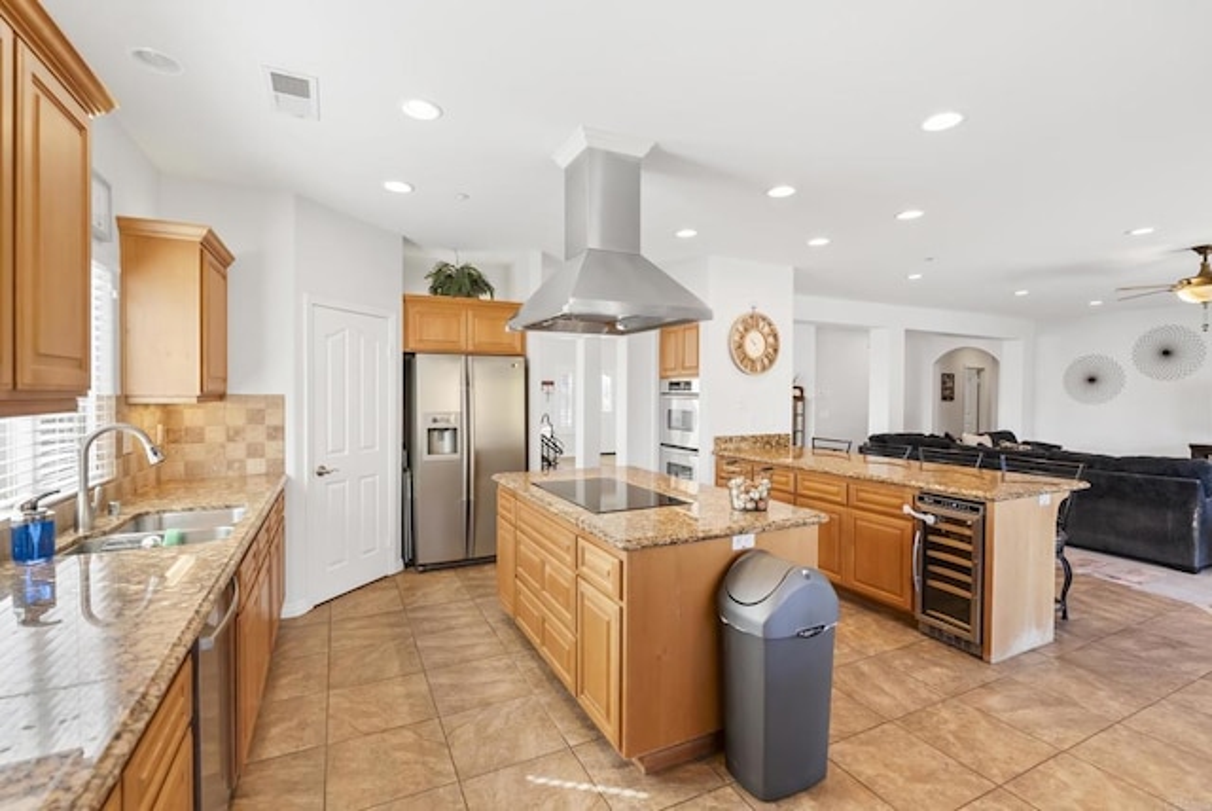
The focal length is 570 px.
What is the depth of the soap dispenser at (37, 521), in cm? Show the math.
Edge pixels: (35, 494), (31, 563)
Physical size ~ 21.2 cm
Apparent size = sqrt((35 - 31)**2 + (563 - 494)**2) = 69 px
Distance = focal length * physical size / apparent size = 570 * 21.2 / 69 = 175.1 cm
